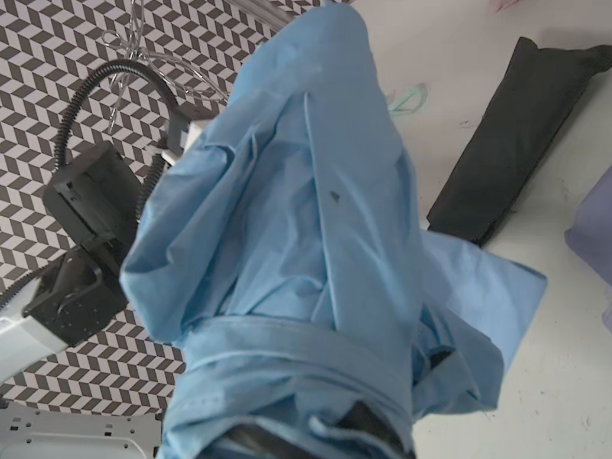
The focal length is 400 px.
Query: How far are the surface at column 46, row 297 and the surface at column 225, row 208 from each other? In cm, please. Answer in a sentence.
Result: The actual distance between the surface at column 46, row 297 and the surface at column 225, row 208 is close to 29.6 centimetres.
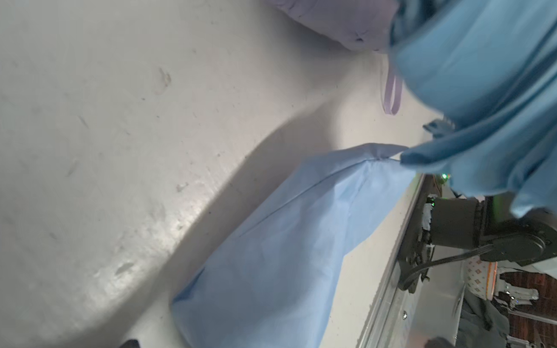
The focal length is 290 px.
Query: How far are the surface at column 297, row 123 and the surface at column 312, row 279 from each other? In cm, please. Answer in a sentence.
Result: The actual distance between the surface at column 297, row 123 and the surface at column 312, row 279 is close to 8.6 centimetres.
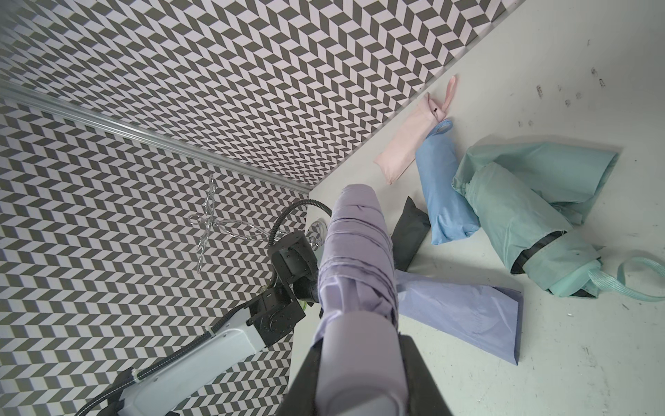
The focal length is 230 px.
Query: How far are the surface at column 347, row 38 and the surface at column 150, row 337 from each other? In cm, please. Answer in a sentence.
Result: The actual distance between the surface at column 347, row 38 and the surface at column 150, row 337 is close to 85.1 centimetres.
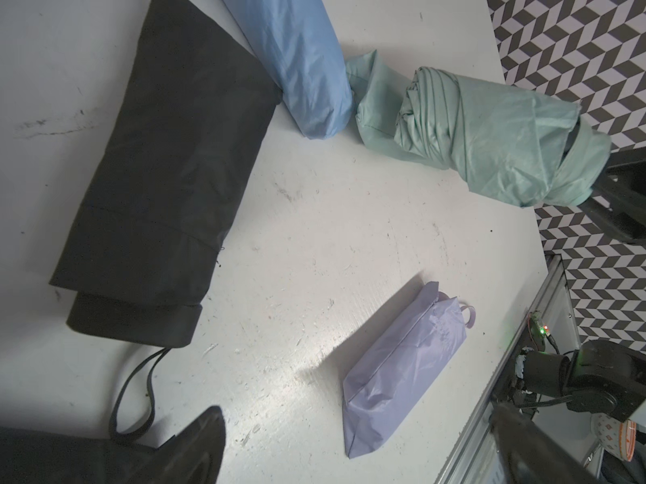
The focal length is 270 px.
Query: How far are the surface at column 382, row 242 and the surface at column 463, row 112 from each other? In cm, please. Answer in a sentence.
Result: The actual distance between the surface at column 382, row 242 and the surface at column 463, row 112 is close to 12.9 centimetres.
